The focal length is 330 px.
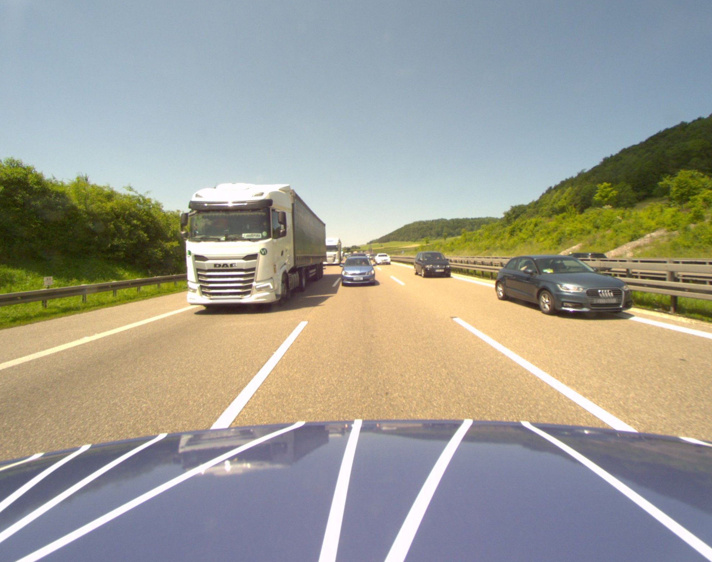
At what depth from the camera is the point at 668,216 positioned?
40.2 m

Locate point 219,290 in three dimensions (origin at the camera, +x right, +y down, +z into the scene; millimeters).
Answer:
(-3597, 229, 8677)

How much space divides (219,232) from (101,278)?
30.9ft

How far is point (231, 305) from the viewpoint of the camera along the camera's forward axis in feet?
28.6

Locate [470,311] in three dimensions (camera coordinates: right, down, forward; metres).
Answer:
(3.17, 0.82, 9.08)

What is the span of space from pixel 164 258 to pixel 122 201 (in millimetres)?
3941

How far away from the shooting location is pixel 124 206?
18.1 meters

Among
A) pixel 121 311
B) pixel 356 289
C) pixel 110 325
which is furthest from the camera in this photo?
pixel 356 289

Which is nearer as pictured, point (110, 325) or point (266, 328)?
point (266, 328)

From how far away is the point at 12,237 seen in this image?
12.8 metres

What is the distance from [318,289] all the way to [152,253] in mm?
10543

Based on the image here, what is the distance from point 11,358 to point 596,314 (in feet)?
39.2

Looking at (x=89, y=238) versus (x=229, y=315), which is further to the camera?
(x=89, y=238)

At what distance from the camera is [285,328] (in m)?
7.64

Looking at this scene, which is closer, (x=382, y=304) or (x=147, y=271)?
(x=382, y=304)

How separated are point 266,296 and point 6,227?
11647 mm

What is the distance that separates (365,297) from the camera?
12406 millimetres

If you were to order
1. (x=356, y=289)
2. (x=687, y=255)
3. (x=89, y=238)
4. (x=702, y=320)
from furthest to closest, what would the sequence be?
(x=687, y=255) → (x=89, y=238) → (x=356, y=289) → (x=702, y=320)

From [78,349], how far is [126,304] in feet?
20.6

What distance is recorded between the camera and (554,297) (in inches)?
294

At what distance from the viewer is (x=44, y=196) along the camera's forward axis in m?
13.8

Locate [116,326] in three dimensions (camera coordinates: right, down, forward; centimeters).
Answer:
(-609, 113, 845)

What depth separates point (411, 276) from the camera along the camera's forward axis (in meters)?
22.1
